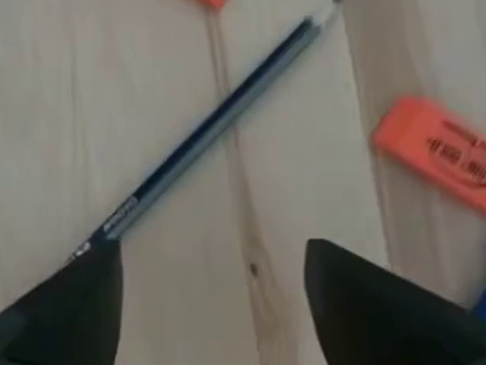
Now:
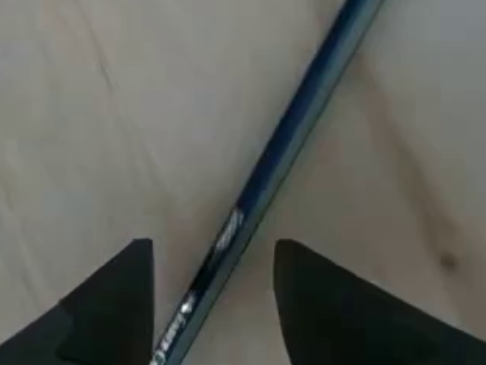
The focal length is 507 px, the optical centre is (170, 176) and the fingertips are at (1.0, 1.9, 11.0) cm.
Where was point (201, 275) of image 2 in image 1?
[98, 232]
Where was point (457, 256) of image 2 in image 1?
[260, 267]
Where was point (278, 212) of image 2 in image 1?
[160, 205]
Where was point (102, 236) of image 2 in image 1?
[37, 193]
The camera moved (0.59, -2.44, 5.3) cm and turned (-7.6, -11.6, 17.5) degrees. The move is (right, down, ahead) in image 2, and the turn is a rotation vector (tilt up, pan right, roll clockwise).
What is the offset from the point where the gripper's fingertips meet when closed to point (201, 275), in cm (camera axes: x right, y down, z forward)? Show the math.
Same point in image 1: (98, 232)
Lens distortion: small
With the camera's turn undone = (98, 232) rotated by (7.6, 11.6, -17.5) degrees = (210, 168)
Parallax in y = 168 - 275 = -107 px
Pixels from centre = 168 - 176 = -8 px
Depth = (focal length · move down - pixels from centre · move ahead) / parallax = (507 · (-2.44) - (-8) · 5.3) / (-107) = (-1237.08 - (-42.4)) / (-107) = -1194.68 / (-107) = 11.2 cm
Right of the camera = (x - centre x) · depth / focal length = (201 - 170) · 11.2 / 507 = 0.7 cm
Down from the camera = (y - centre y) · depth / focal length = (275 - 176) · 11.2 / 507 = 2.2 cm
Offset = (right, down, depth) - fingertips = (0.7, 2.2, 11.2) - (1.0, 1.9, 11.0) = (-0.3, 0.3, 0.2) cm
Would closing now pinch that exact spot? yes
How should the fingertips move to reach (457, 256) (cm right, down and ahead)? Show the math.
Same point in image 1: (260, 267)
Lens distortion: small
With the camera's turn undone = (260, 267) rotated by (7.6, 11.6, -17.5) degrees = (383, 154)
Parallax in y = 154 - 256 = -102 px
Pixels from centre = 154 - 176 = -22 px
Depth = (focal length · move down - pixels from centre · move ahead) / parallax = (507 · (-2.44) - (-22) · 5.3) / (-102) = (-1237.08 - (-116.6)) / (-102) = -1120.48 / (-102) = 11.0 cm
Right of the camera = (x - centre x) · depth / focal length = (457 - 170) · 11.0 / 507 = 6.2 cm
Down from the camera = (y - centre y) · depth / focal length = (256 - 176) · 11.0 / 507 = 1.7 cm
Offset = (right, down, depth) - fingertips = (6.2, 1.7, 11.0) - (1.0, 1.9, 11.0) = (5.2, -0.2, 0.0) cm
Would closing now pinch that exact spot? no
